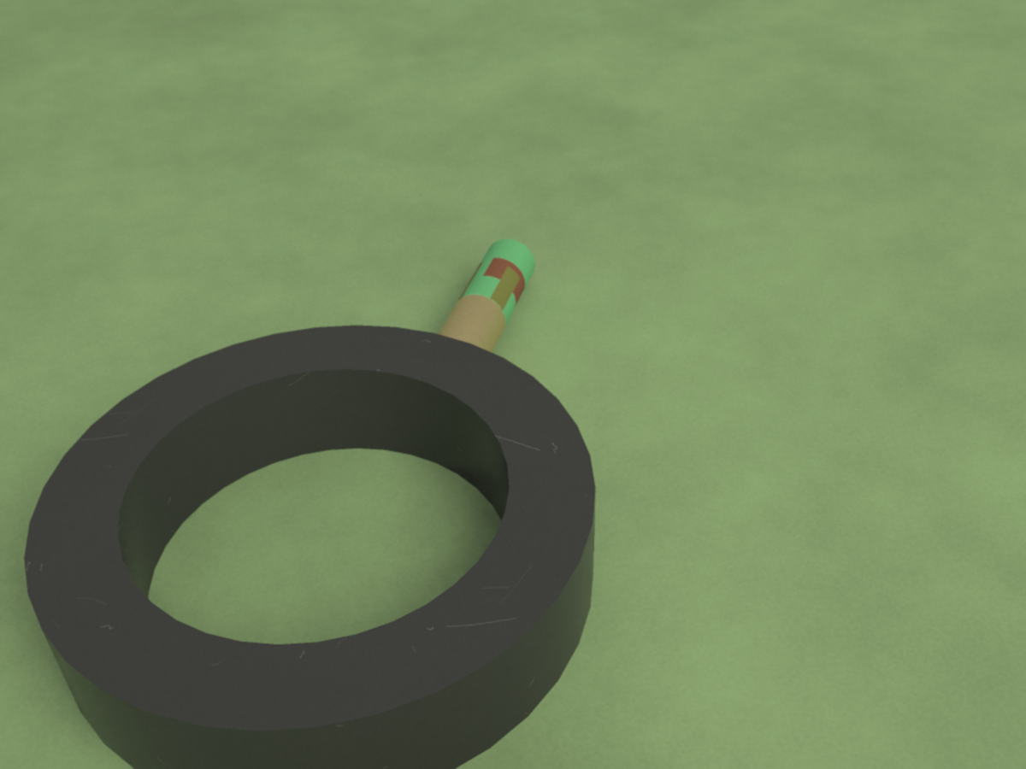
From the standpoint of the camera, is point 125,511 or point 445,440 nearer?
point 125,511

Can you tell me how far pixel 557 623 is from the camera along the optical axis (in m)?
0.20

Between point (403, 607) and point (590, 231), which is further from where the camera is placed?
point (590, 231)

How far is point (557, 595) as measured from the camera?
193mm

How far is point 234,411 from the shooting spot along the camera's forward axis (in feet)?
0.80

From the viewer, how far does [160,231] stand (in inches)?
13.47

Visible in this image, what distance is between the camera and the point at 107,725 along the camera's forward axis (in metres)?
0.19

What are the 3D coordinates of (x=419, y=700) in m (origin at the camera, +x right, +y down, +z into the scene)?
(-0.015, 0.051, 0.177)

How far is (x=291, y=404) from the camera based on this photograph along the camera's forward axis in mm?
250

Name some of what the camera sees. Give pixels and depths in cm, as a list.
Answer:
- battery (491,295): 28.5 cm

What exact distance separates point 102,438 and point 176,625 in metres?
0.06

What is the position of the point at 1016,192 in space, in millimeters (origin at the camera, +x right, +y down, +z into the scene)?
(159, -61, 346)

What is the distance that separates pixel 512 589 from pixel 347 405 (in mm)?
76

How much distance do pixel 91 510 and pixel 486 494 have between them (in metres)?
0.08

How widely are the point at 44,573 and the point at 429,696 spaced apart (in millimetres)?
77

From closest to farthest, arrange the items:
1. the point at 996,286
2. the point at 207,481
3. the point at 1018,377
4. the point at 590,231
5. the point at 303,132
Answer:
the point at 207,481
the point at 1018,377
the point at 996,286
the point at 590,231
the point at 303,132

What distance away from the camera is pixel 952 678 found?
0.21 metres

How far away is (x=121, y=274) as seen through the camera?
12.73 inches
